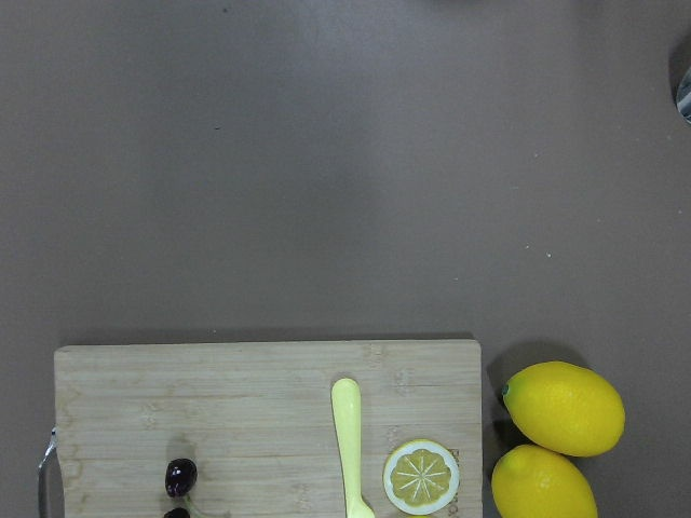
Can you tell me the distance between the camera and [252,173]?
40.1 cm

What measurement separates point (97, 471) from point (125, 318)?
4.63 inches

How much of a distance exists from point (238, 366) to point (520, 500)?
23.3 cm

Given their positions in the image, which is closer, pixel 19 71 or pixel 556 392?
pixel 556 392

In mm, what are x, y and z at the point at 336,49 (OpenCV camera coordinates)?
(-9, -168, 403)

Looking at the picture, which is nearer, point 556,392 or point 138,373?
point 556,392

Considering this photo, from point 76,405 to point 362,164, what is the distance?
11.46 inches

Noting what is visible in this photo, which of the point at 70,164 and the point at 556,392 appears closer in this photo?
the point at 556,392

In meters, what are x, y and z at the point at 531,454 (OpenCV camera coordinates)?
(0.140, 0.150, 0.378)

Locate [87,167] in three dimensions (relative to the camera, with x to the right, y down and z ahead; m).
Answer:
(-0.206, -0.071, 0.397)

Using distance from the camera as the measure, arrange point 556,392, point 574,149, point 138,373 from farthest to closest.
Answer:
point 574,149, point 138,373, point 556,392

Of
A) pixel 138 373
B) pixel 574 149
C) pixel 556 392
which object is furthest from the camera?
pixel 574 149

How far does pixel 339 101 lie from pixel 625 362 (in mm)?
318

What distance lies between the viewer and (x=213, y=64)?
400mm

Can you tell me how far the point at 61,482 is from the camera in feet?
1.300

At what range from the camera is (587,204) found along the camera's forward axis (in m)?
0.411

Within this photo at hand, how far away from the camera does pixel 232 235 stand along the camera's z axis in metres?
0.401

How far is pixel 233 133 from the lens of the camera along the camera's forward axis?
1.314ft

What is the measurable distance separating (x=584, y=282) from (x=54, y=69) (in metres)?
0.461

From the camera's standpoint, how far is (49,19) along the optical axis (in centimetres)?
39.5

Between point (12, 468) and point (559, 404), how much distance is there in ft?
1.397

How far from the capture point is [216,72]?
0.400 meters

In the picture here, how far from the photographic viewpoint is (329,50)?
0.403 meters
